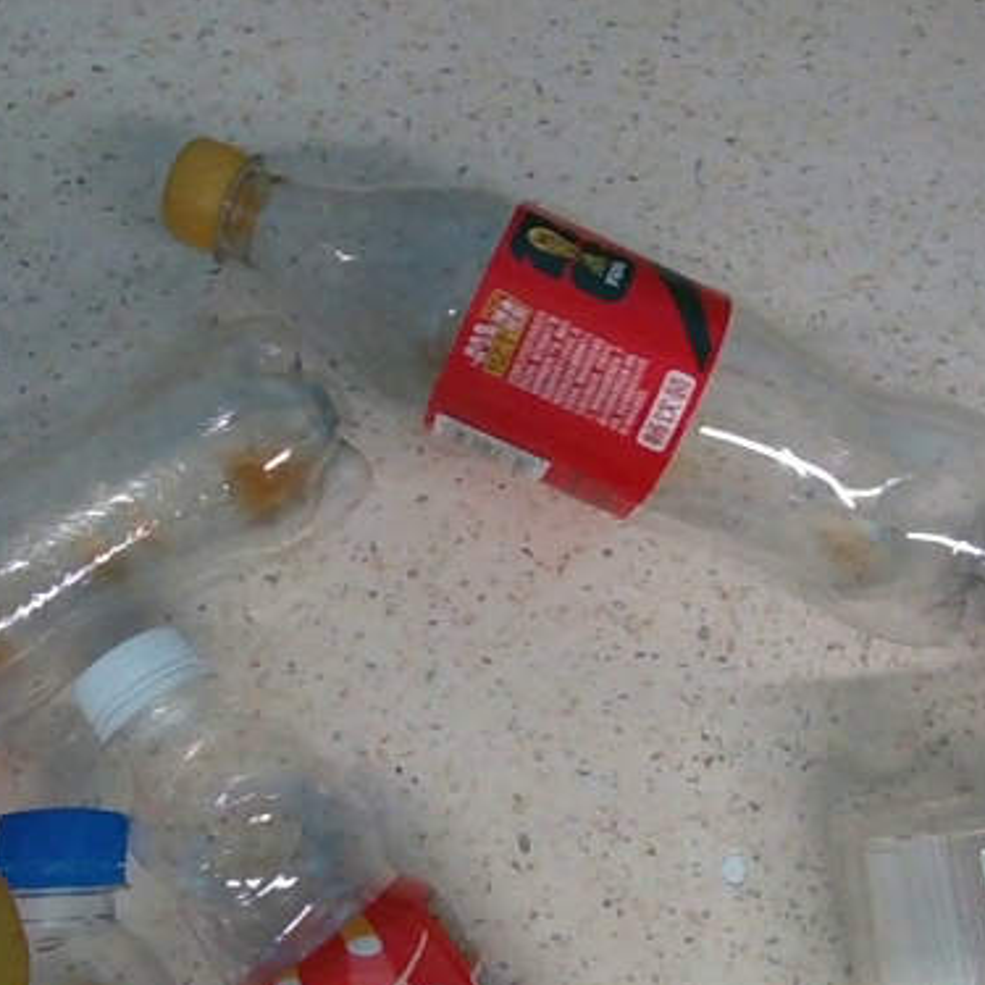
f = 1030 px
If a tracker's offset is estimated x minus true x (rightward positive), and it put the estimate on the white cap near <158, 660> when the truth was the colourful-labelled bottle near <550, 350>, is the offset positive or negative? negative
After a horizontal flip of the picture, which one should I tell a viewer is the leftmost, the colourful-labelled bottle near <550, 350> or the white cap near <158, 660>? the colourful-labelled bottle
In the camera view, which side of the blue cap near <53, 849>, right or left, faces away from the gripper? left
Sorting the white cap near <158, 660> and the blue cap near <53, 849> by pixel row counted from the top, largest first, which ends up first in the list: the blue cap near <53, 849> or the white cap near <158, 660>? the blue cap
